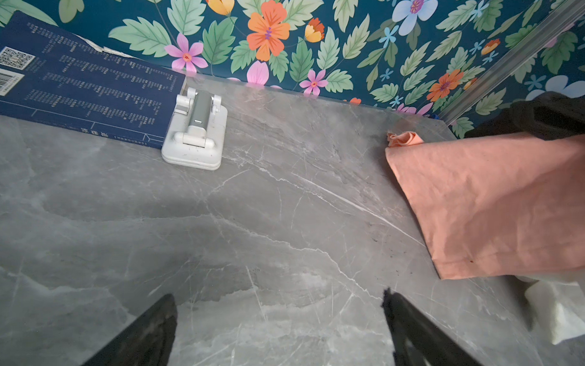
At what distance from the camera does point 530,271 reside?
306 mm

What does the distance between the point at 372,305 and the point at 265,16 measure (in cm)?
41.1

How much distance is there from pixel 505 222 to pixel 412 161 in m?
0.148

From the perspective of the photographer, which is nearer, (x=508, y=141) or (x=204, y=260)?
(x=204, y=260)

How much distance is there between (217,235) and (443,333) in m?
0.201

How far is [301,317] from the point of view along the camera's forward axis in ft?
0.705

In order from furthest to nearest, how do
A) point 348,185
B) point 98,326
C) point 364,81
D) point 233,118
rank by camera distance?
point 364,81, point 348,185, point 233,118, point 98,326

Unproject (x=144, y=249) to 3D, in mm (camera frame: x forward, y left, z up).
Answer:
(191, 138, -58)

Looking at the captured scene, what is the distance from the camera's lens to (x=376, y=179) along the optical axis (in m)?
0.378

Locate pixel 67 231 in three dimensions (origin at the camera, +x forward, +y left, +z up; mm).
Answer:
(175, 195, -39)

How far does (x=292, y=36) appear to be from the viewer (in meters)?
0.370

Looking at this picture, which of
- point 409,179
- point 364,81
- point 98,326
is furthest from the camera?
point 364,81

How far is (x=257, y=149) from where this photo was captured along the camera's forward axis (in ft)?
1.007

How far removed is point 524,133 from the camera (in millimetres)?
324

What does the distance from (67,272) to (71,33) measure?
12.12 inches

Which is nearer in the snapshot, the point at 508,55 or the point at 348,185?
the point at 348,185

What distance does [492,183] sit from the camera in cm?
33.6

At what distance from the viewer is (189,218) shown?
22.1cm

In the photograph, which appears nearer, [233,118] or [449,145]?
[233,118]

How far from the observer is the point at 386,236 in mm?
318

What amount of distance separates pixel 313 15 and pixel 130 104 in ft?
0.993

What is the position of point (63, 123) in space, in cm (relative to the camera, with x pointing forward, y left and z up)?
(21.2, 23.8, 5.8)

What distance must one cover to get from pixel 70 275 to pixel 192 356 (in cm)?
11.6
